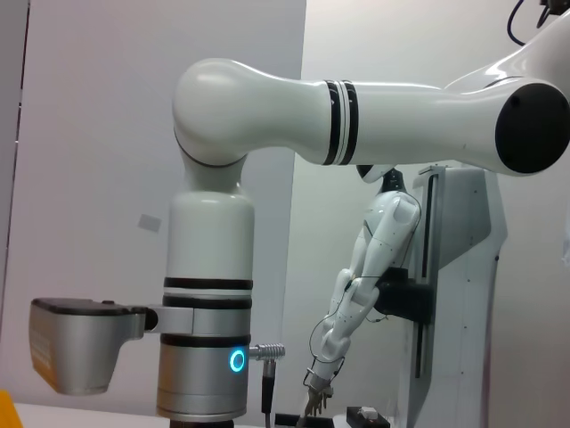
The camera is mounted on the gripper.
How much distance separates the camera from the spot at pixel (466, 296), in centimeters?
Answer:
199.7 cm
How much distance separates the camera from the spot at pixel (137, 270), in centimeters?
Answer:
78.9 cm
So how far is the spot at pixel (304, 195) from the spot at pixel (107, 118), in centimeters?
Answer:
183.8 cm
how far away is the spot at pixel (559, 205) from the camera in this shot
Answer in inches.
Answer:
103.9 in
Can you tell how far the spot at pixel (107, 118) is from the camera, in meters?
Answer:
0.796 m
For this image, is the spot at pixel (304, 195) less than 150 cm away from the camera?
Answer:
no
